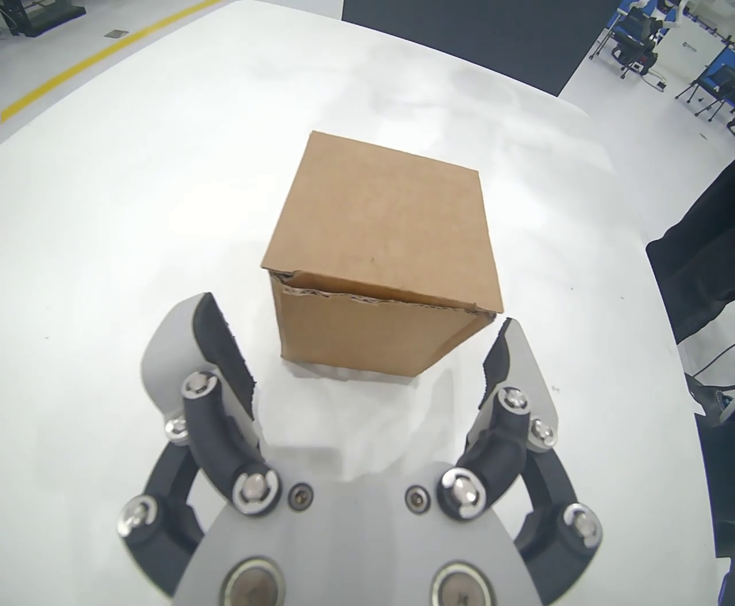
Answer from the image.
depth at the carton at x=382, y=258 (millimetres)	94
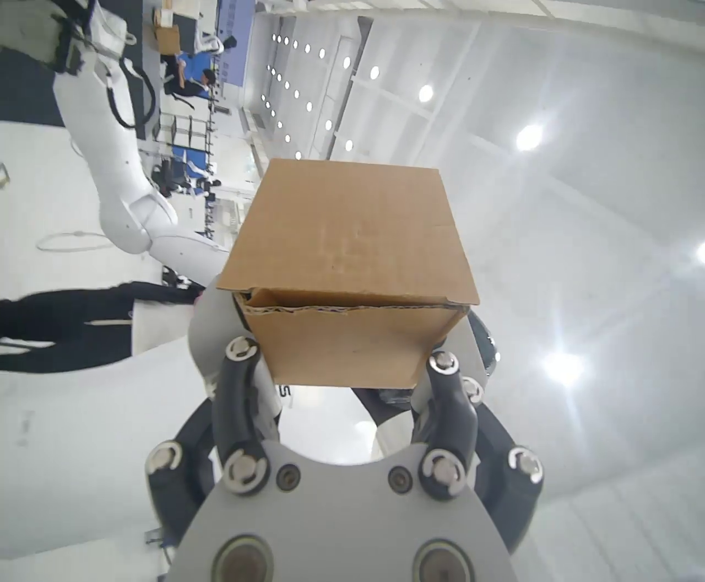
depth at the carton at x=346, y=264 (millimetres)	83
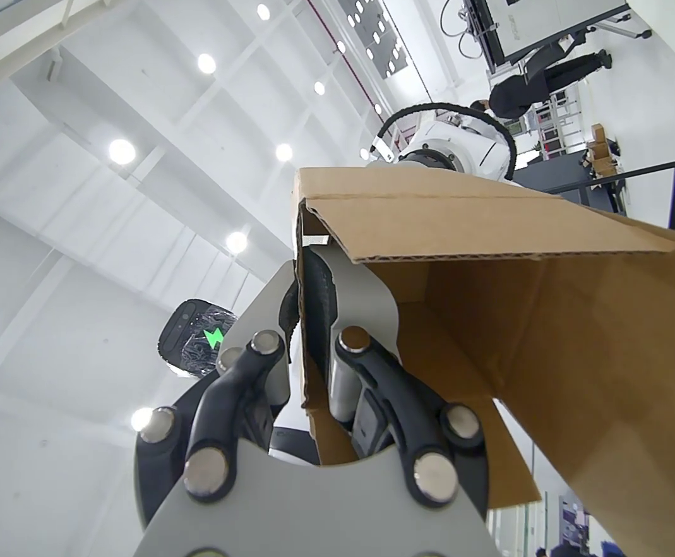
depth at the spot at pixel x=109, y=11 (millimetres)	3215
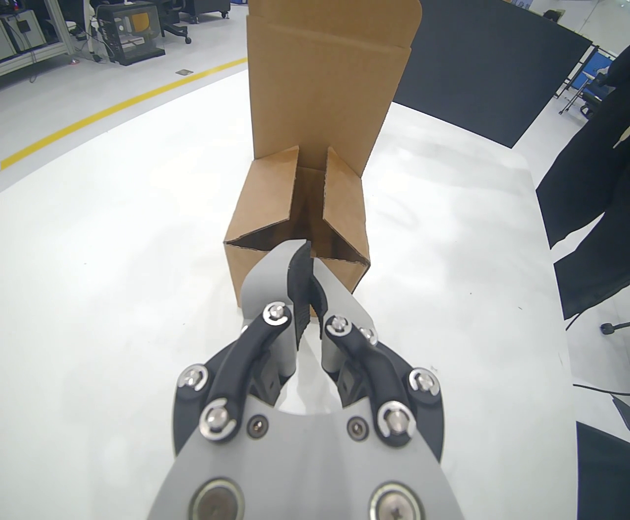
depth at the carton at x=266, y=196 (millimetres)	147
